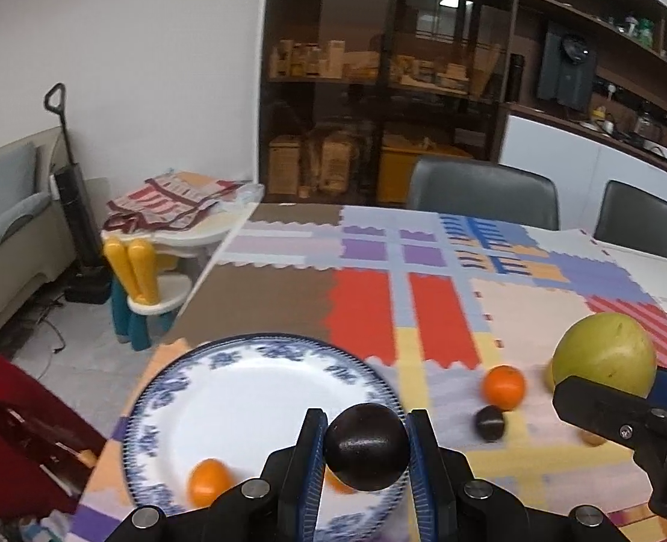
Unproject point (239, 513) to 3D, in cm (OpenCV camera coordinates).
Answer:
(-2.0, 4.8, 6.2)

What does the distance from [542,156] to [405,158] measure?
486 mm

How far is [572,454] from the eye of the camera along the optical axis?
0.24 metres

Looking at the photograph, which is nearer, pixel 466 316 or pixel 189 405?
pixel 189 405

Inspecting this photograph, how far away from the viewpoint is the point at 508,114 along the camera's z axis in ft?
3.46

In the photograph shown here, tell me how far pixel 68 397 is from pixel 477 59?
78.39 inches

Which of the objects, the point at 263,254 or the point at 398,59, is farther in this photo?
the point at 398,59

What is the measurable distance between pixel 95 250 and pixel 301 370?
5.977ft

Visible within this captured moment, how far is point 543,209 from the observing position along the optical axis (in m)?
0.75

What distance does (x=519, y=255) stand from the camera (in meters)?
0.58

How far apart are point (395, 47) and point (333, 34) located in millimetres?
256

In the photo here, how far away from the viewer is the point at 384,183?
1307 millimetres

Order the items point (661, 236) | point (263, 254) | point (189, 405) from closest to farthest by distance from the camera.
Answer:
point (189, 405) < point (263, 254) < point (661, 236)

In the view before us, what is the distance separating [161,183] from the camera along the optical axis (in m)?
1.45

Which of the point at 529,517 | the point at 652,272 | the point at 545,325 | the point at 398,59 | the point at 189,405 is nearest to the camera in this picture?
the point at 529,517

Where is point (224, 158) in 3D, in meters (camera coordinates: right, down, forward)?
(-0.495, -0.519, 1.587)

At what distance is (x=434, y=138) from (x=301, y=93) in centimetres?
53.7

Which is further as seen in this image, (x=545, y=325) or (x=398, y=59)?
(x=398, y=59)

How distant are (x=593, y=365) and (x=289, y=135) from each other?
137.8cm

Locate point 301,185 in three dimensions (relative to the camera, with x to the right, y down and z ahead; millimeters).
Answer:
(-128, -338, 1428)

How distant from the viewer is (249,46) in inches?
52.56

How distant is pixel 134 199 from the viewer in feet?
4.33

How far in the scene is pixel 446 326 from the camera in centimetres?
38.9
